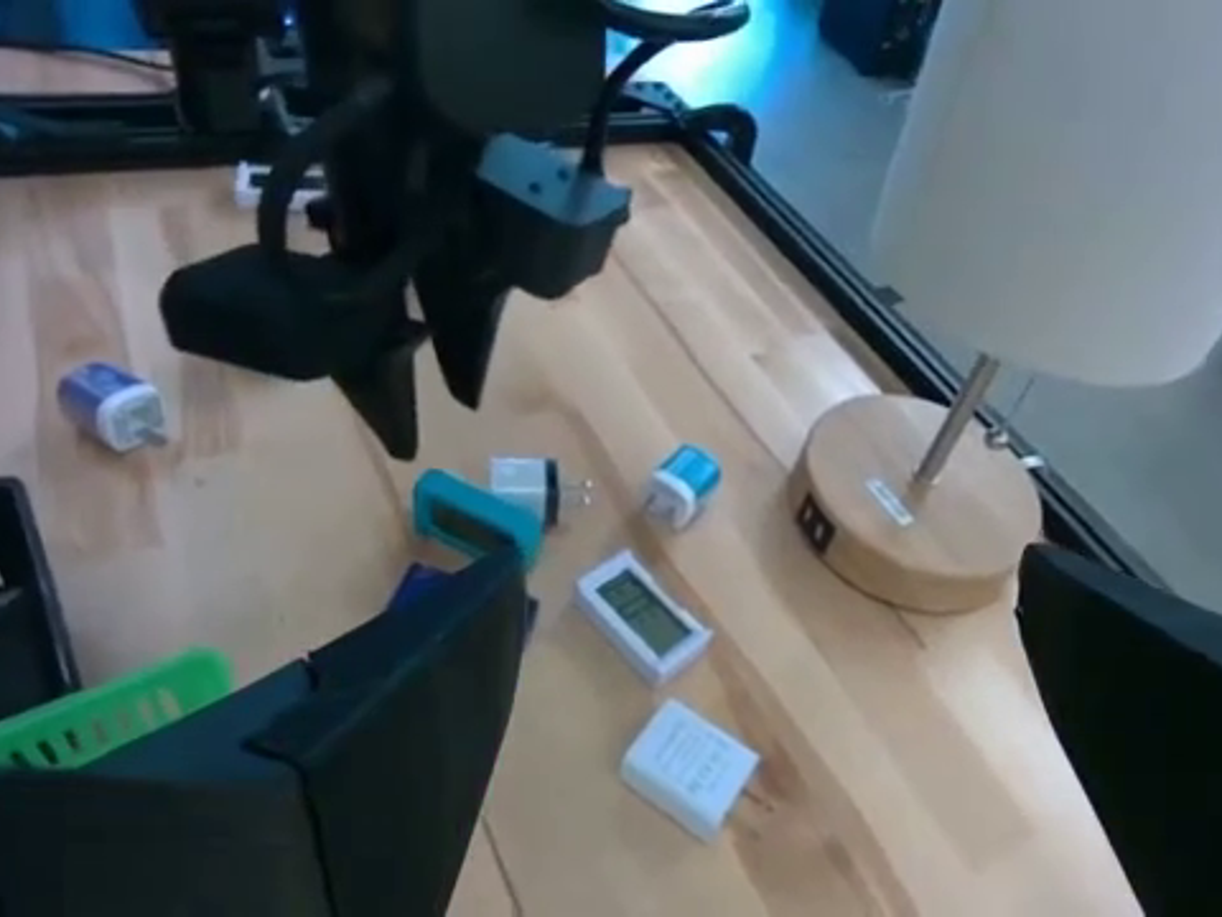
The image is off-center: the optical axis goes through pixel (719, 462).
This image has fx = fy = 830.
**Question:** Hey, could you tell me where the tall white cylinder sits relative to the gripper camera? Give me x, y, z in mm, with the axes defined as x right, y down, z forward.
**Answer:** (133, -102, 260)

